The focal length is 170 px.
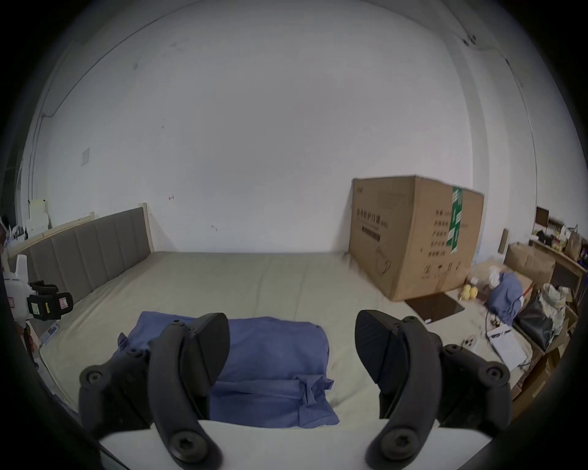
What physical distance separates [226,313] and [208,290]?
0.193 m

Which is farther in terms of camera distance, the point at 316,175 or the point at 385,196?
the point at 316,175

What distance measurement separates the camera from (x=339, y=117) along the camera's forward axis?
942 millimetres

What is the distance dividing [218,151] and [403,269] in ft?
3.907

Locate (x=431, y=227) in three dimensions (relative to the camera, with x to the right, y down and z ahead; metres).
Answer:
(0.519, -0.030, 0.527)

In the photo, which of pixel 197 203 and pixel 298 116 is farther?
pixel 197 203

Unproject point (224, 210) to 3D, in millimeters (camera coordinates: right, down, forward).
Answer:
(-460, -167, 1074)

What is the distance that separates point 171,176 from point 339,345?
1.351 meters

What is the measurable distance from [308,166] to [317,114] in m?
0.357

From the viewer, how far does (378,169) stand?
105.1 centimetres

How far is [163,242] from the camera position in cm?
109.7

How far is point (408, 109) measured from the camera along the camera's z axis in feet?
2.960

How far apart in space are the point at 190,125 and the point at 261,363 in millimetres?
1353

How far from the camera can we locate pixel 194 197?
103.7 centimetres

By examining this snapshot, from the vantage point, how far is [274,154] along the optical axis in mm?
1000

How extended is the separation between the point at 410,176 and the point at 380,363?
63.5 cm

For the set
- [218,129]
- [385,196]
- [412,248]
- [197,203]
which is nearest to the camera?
[412,248]

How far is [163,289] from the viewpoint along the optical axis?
24.95 inches

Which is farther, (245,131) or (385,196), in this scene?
(245,131)

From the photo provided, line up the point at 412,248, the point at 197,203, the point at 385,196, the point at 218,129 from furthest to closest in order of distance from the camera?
the point at 197,203
the point at 218,129
the point at 385,196
the point at 412,248

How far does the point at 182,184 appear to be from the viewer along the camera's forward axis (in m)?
1.005

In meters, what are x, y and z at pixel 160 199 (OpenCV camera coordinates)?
(-0.985, -0.263, 1.015)

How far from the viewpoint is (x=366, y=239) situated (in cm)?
90.5
